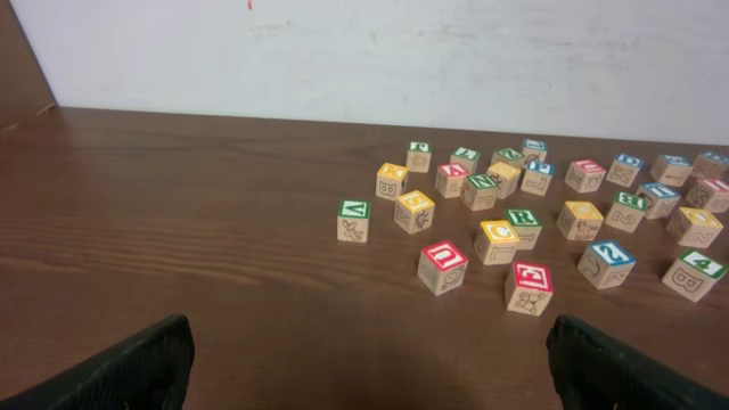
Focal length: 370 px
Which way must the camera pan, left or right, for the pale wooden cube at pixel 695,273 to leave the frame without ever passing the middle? left
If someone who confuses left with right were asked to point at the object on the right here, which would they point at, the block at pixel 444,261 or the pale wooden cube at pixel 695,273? the block
